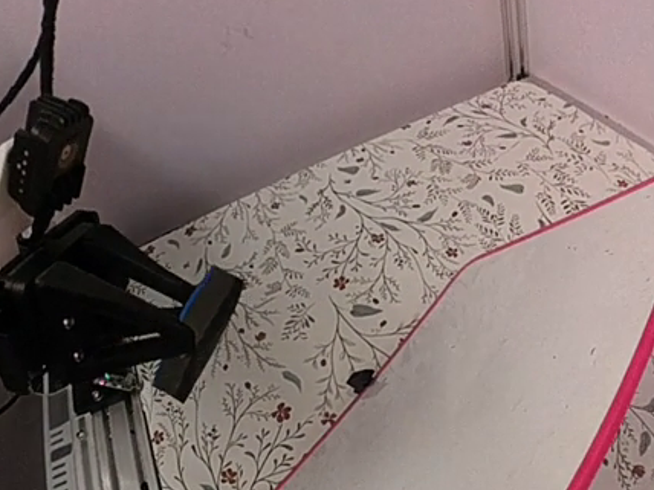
Q1. What's the distance to pixel [275, 319] from the camera position? No need to be exact. Write numbers in words.
A1. Fifty-five centimetres.

Q2. what depth is pixel [11, 396] at
No need to be exact. Write numbers in words.
A2. Fifty-five centimetres.

Q3. how about pixel [66, 196], is it farther than 40 centimetres from the camera
True or false?
A3. False.

Q4. Depth of pixel [17, 287] from the viewer? No need to be exact. Write numbers in words.
A4. Twenty-two centimetres.

Q5. Depth-wise, how much farther is pixel [450, 168] than pixel [427, 281]? No need to be exact. Write numbers in words.
A5. Thirteen centimetres.

Q6. What's the camera depth reading for pixel [178, 110]? No need to be exact. Write numbers in words.
A6. Sixty-eight centimetres.

